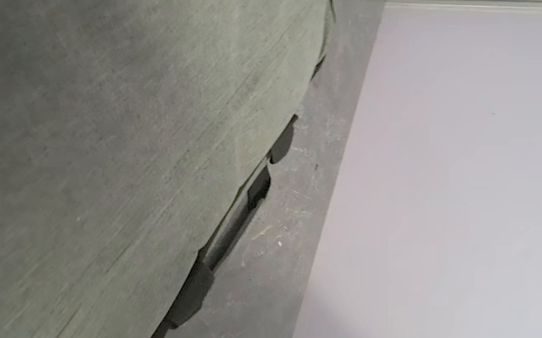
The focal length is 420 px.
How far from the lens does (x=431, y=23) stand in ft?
2.517

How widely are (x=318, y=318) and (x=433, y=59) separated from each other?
17.14 inches

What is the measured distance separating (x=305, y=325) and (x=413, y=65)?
436mm

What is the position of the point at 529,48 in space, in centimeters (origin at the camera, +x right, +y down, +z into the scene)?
(38.3, -16.8, 72.0)

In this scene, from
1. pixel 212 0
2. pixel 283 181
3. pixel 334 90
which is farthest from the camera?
pixel 334 90

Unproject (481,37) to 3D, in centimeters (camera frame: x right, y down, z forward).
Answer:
(32.5, -19.3, 74.2)

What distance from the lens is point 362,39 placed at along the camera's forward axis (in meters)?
0.654

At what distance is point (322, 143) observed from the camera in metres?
0.564

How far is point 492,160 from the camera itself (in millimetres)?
690

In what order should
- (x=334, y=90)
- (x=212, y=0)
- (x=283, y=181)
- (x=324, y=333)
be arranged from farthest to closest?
(x=324, y=333) > (x=334, y=90) > (x=283, y=181) > (x=212, y=0)

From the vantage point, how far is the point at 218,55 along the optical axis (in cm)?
17.0

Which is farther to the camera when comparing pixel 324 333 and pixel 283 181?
pixel 324 333

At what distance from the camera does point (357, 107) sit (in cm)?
75.6

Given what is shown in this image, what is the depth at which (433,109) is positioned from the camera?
0.729 m

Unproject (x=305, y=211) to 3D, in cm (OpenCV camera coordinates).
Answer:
(4.1, 5.2, 56.0)

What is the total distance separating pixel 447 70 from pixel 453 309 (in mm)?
352

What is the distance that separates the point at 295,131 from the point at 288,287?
21.2cm

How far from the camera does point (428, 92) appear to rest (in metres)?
0.738

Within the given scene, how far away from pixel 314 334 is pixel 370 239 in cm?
16.6

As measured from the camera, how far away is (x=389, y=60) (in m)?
0.765

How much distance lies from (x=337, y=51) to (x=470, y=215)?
0.323 m

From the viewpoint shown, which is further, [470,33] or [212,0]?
[470,33]
